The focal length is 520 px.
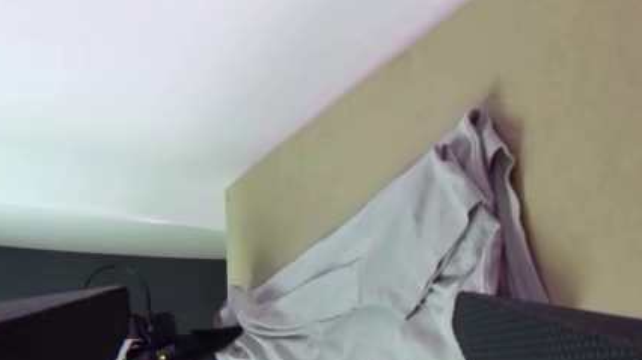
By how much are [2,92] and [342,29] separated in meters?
0.478

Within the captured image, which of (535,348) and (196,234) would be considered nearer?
(535,348)

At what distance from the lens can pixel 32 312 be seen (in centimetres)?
6.8

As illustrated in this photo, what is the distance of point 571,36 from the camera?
0.365 metres

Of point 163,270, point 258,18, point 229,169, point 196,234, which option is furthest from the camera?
point 163,270

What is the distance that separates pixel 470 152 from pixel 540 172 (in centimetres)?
6.7

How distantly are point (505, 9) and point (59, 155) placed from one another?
780 millimetres

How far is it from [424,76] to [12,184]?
0.912 metres

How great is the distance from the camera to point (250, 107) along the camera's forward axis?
2.384ft

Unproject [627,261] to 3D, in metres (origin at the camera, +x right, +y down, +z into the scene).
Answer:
(0.213, 0.057, 0.311)

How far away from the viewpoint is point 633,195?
12.24 inches

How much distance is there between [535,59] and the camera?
398 millimetres

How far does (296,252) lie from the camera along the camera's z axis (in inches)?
29.90

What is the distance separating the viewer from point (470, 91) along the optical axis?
46.7 cm

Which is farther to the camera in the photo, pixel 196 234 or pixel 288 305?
pixel 196 234

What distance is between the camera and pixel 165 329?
0.799 metres

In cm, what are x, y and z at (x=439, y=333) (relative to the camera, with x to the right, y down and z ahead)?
(11.3, 14.5, 46.7)

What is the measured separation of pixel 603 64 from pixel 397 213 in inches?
10.60

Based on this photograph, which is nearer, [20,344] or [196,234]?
[20,344]

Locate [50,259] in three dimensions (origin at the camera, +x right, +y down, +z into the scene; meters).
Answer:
(-0.981, 0.296, 1.691)

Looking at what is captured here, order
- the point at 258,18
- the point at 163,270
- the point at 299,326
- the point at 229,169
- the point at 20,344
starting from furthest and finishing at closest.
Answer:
the point at 163,270 > the point at 229,169 > the point at 299,326 > the point at 258,18 > the point at 20,344

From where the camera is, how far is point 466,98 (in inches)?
18.55

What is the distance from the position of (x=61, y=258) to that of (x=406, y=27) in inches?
64.17
